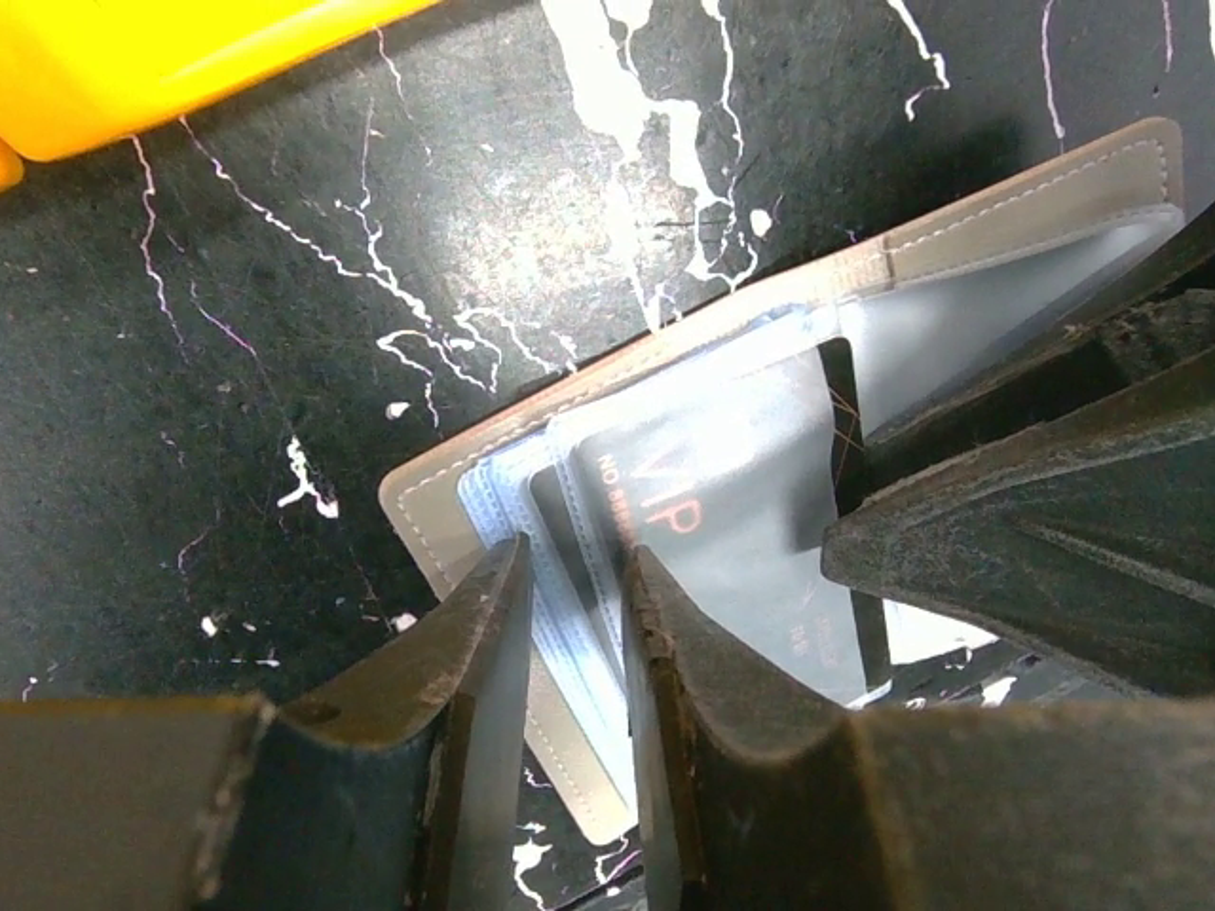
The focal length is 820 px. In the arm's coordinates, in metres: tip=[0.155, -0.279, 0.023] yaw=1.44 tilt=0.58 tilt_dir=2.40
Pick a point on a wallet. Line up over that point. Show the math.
Wallet: at (574, 469)
Where the gripper would land: (566, 552)
Gap right in the image ≈ 0.002 m
Gap up in the image ≈ 0.016 m
Image right, in the arm's axes = (cos(yaw), sin(yaw)) = (cos(1.44), sin(1.44)) = (0.130, 0.991)
Image up, in the arm's axes = (-sin(yaw), cos(yaw)) = (-0.991, 0.130)
Move = gap right × image right + gap up × image up = 0.002 × (0.130, 0.991) + 0.016 × (-0.991, 0.130) = (-0.016, 0.004) m
Goal = tip + move = (0.155, -0.279) + (-0.016, 0.004) = (0.139, -0.275) m
Distance to move = √((-0.016)² + 0.004²) = 0.016 m
Lined up before the move (within 0.02 m)? 0.016 < 0.02, so yes
